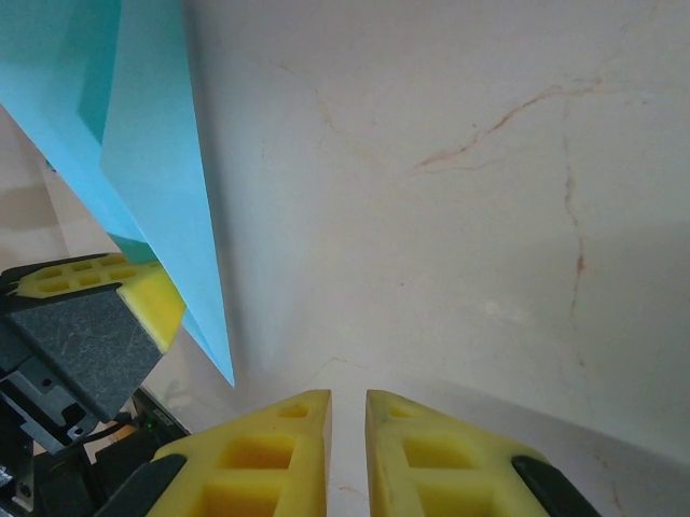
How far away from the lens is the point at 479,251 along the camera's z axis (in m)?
0.105

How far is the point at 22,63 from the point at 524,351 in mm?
191

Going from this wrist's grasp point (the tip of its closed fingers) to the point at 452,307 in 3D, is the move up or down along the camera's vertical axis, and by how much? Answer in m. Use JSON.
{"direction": "up", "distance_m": 0.020}

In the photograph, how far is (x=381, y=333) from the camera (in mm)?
142

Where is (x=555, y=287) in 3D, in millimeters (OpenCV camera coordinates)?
(47, 6, 93)

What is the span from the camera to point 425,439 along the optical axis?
0.071m

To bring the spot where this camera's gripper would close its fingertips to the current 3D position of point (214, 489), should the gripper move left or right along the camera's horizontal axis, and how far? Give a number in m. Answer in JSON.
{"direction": "left", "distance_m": 0.019}

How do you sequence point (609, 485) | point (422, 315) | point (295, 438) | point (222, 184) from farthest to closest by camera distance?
point (222, 184), point (422, 315), point (609, 485), point (295, 438)

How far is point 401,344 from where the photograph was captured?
0.137 metres

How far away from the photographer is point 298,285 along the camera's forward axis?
172mm

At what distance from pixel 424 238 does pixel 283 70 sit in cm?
7.4

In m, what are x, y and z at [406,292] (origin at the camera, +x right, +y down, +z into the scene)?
(0.019, 0.010, 0.128)

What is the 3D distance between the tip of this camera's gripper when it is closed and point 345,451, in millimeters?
103

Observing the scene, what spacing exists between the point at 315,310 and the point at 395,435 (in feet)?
0.328

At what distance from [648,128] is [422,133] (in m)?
0.049

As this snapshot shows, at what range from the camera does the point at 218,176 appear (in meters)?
0.195

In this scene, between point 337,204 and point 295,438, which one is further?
point 337,204

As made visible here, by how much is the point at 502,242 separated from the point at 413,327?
4.3 cm

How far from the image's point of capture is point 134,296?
16.3cm

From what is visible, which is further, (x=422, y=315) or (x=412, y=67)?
(x=422, y=315)

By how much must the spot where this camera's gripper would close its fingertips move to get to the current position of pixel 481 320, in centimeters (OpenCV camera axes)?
(3.5, -1.7, 1.7)

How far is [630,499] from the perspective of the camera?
0.312ft

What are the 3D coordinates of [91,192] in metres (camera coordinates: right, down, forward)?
(-0.100, -0.026, 0.167)

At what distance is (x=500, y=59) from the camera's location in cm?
8.8

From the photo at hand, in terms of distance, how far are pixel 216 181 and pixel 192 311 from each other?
0.062 m

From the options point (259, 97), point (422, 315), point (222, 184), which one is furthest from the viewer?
point (222, 184)

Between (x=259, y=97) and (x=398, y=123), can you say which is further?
(x=259, y=97)
